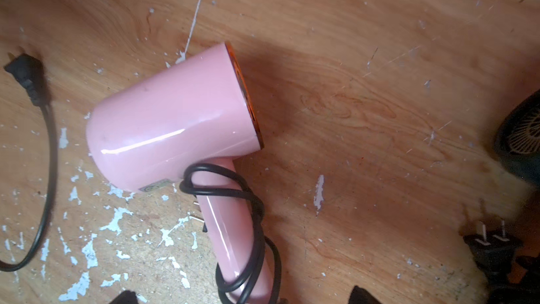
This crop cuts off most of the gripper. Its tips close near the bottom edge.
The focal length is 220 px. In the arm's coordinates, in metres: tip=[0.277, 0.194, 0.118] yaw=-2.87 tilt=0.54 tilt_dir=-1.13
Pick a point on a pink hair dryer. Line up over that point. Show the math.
Pink hair dryer: at (174, 119)
Going straight down, the gripper lands at: (253, 262)
Offset right in the image ≈ -0.049 m
Offset up in the image ≈ 0.085 m
Image right, in the arm's axes = (cos(yaw), sin(yaw)) = (cos(-2.87), sin(-2.87)) = (-0.963, -0.268)
Image up, in the arm's axes = (-sin(yaw), cos(yaw)) = (0.268, -0.963)
Move = offset right * image right + offset up * image up = -0.049 * (-0.963, -0.268) + 0.085 * (0.268, -0.963) = (0.070, -0.069) m
Goal = tip + move = (0.277, 0.194) + (0.070, -0.069) = (0.347, 0.125) m
Distance to move = sqrt(0.070^2 + (-0.069)^2) = 0.098 m
Lined up already (within 0.02 m)? 0.098 >= 0.02, so no
